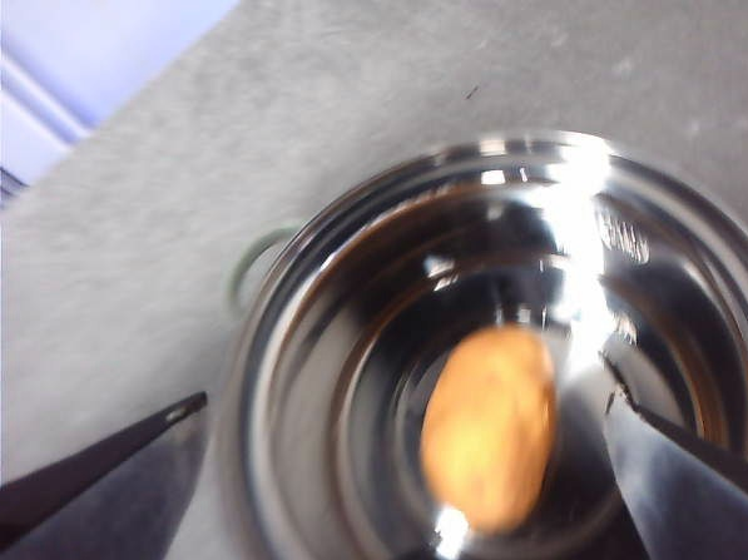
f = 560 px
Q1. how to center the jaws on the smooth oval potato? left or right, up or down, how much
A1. The in-plane displacement between the gripper axis and the smooth oval potato amounts to 1.4 inches right and 2.8 inches down.

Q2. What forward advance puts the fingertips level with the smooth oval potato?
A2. Measured along the approach axis, the fingertips are short of the smooth oval potato by 3.7 inches.

